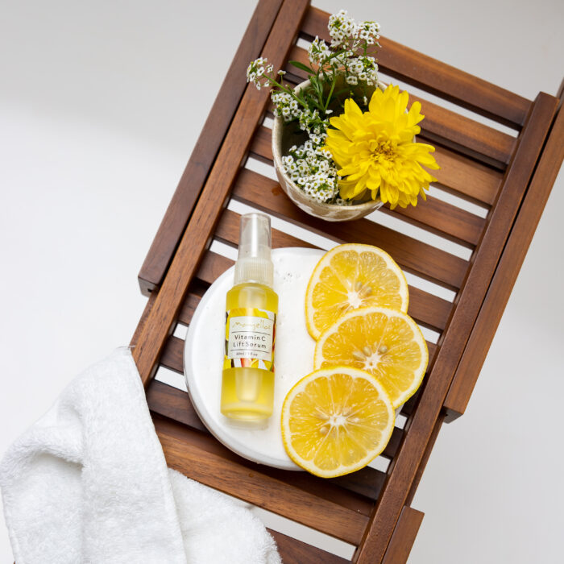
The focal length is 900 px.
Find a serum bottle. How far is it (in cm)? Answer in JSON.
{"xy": [250, 328], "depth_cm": 45.7}
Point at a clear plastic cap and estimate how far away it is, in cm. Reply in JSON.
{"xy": [255, 250], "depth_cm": 47.7}
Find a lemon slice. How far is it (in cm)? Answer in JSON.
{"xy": [377, 349], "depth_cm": 47.8}
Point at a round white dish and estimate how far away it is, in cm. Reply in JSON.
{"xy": [285, 355], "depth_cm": 48.7}
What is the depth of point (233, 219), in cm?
50.4
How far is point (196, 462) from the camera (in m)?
0.48
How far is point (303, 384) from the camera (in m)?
0.47
